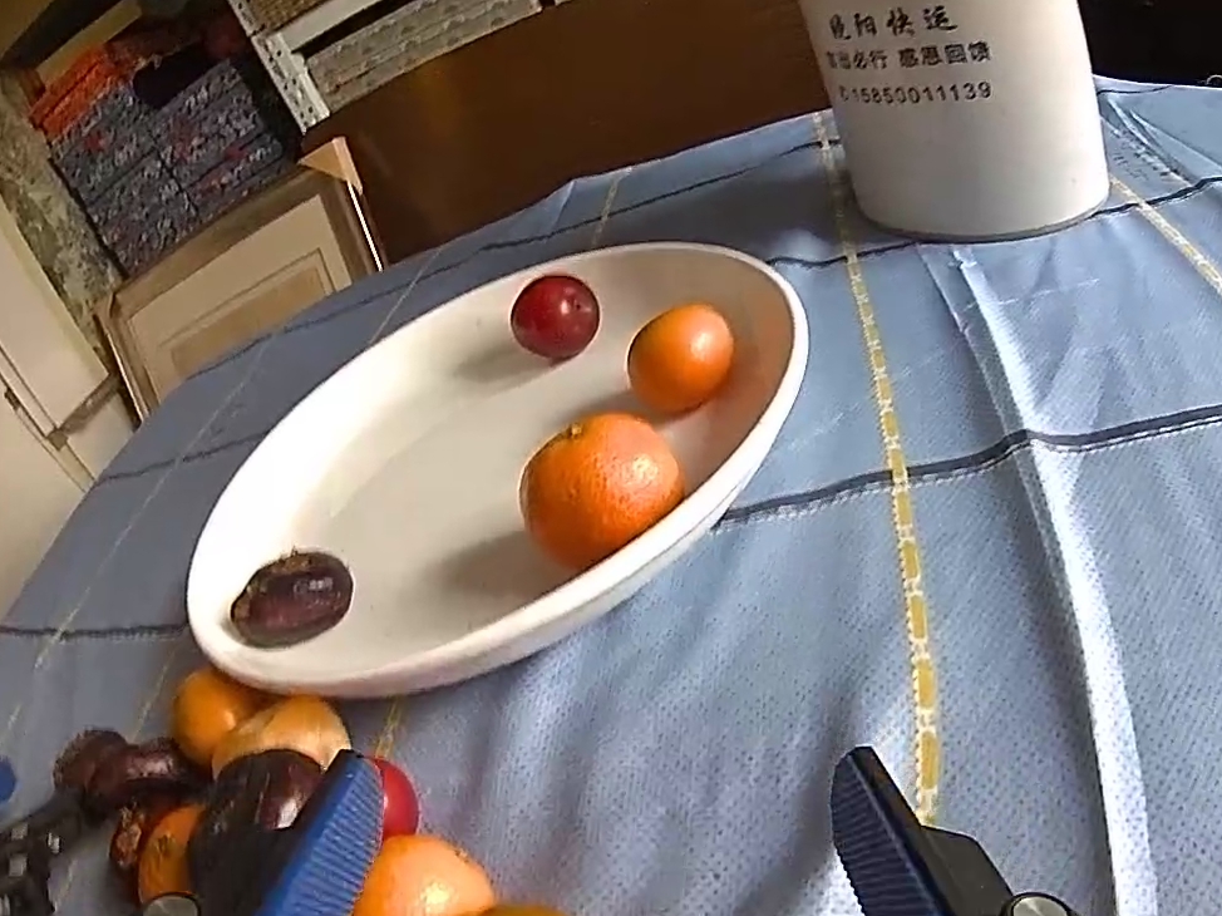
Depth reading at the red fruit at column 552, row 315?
It's roughly 32.6 centimetres from the lens.
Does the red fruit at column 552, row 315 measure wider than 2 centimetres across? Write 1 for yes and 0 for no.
1
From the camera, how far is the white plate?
About 34.1 centimetres from the camera.
